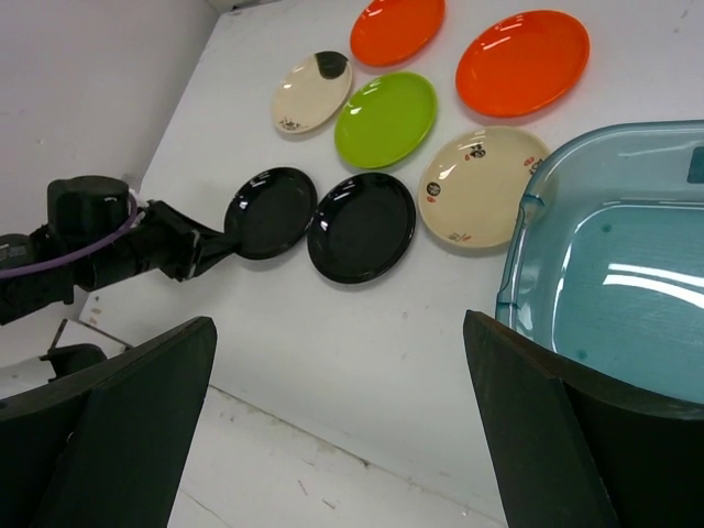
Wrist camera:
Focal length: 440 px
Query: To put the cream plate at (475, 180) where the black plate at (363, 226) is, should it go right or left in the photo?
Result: left
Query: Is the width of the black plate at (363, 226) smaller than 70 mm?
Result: No
